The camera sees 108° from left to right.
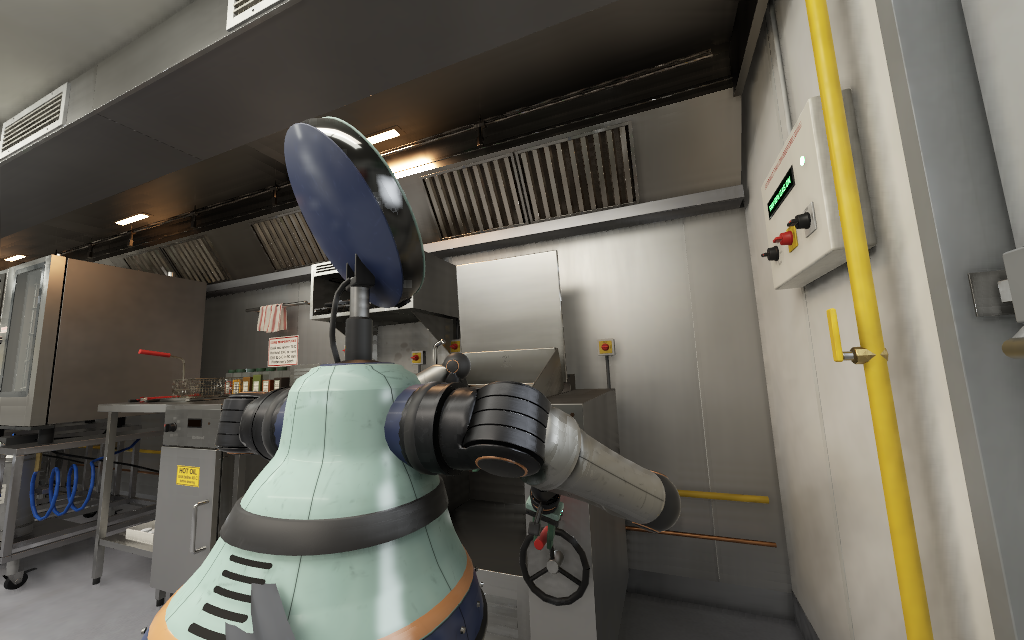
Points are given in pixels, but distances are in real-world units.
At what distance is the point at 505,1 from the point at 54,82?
1.895m

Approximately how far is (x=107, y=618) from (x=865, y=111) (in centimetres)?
307.2

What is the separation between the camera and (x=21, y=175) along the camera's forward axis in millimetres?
1823

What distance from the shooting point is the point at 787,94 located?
1.051m

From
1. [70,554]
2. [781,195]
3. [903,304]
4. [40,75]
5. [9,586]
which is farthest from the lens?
[70,554]

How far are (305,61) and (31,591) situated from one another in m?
2.848

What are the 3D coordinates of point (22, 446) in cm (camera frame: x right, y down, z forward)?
(-258.2, 66.7, 198.6)

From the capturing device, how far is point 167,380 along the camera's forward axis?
2.531 meters

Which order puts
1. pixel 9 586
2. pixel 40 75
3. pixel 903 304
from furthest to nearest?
pixel 9 586
pixel 40 75
pixel 903 304

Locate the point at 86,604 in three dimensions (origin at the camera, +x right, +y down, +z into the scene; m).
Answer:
(-1.963, 1.312, 1.737)

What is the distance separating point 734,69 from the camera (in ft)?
4.628

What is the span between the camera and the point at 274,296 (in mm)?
2766

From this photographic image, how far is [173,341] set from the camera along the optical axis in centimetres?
258.0

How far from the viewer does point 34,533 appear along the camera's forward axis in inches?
84.27

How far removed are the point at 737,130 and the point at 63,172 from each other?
308.0 cm

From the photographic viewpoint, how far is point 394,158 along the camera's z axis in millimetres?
2068

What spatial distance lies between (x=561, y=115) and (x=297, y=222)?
1.738 meters

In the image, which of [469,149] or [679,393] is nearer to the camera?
[679,393]

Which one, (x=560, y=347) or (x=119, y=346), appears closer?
(x=560, y=347)

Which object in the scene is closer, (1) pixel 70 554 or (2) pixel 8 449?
(2) pixel 8 449

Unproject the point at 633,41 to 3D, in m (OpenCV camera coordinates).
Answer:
(0.458, -1.050, 1.419)

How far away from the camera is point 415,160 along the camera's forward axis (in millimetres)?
2011

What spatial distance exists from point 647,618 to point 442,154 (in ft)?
7.469
